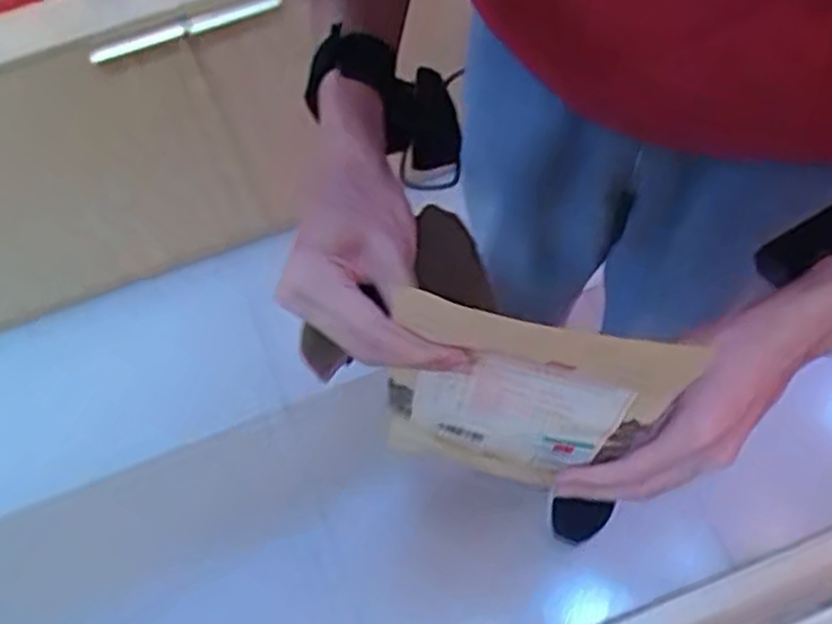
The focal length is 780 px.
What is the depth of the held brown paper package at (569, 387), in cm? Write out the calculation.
Endpoints: (392, 309), (703, 371)
True span ≈ 17.0 cm
Span in pixels = √((703 − 392)² + (371 − 309)²) = 317 px
Distance = focal length × true span ÷ span in pixels = 780 × 17.0 ÷ 317 = 41.8 cm
